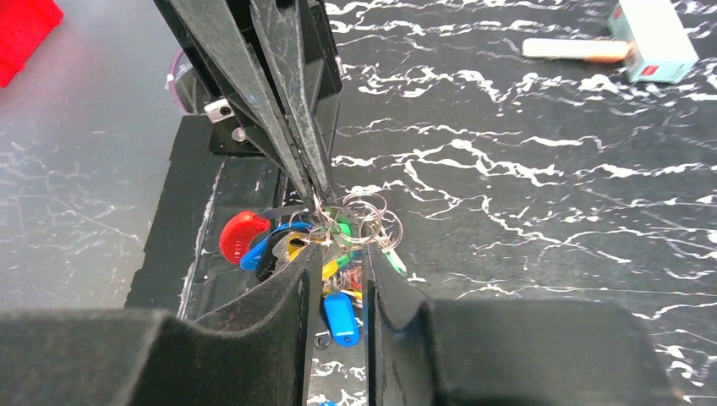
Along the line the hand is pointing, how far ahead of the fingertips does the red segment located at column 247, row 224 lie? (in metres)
0.041 metres

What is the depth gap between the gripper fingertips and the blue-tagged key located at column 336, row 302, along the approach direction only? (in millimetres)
50 millimetres

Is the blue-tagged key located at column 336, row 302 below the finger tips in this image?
Yes

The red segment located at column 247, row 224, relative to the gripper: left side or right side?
Left

